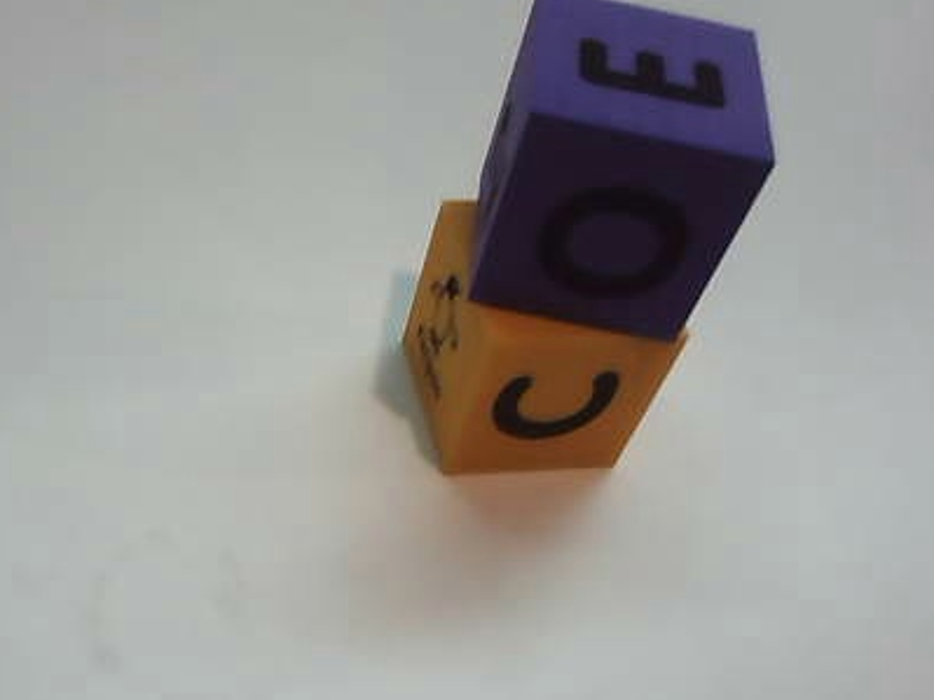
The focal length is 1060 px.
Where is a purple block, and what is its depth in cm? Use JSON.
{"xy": [630, 153], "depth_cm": 21.4}
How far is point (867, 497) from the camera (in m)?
0.302
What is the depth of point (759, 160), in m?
0.212
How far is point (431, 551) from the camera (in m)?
0.269
